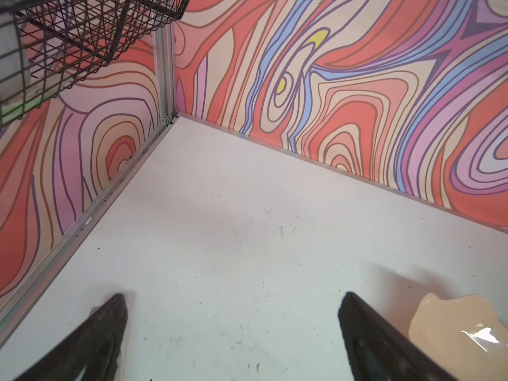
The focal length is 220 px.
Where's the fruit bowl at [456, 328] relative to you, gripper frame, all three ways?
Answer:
right 13.7 in, down 9.7 in, forward 5.4 in
